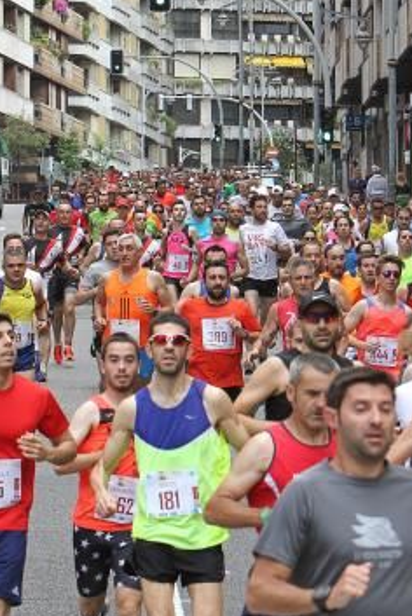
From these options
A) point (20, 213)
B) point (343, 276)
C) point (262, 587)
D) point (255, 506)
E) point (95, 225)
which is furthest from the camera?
point (20, 213)

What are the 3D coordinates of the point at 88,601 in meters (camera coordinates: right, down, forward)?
(-0.50, 1.25, 9.94)

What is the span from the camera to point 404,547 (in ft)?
19.4

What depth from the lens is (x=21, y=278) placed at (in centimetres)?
1745

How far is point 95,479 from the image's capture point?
9330 mm

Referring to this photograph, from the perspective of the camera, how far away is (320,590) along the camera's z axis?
572 centimetres

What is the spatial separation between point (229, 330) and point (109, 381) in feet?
16.6

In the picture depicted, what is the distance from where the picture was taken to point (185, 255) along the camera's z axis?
81.8 ft

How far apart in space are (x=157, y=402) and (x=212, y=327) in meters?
5.84

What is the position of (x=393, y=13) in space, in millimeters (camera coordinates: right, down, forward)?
(4013, -6309, 49297)

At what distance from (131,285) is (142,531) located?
26.9 ft

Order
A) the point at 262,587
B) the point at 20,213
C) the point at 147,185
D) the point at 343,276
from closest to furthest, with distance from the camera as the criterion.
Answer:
the point at 262,587, the point at 343,276, the point at 147,185, the point at 20,213

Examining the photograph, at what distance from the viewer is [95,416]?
386 inches

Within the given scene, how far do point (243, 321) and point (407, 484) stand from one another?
8.89 m

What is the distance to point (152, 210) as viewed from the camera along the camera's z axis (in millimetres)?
33187

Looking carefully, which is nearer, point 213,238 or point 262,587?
point 262,587

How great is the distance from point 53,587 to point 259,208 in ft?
34.0

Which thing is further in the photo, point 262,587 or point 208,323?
point 208,323

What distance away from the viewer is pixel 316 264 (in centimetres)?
1627

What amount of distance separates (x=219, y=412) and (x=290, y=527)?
10.4ft

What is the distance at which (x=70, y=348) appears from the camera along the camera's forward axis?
25713mm

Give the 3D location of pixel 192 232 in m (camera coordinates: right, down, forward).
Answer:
(-0.15, -0.83, 25.68)

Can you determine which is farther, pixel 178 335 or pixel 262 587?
pixel 178 335
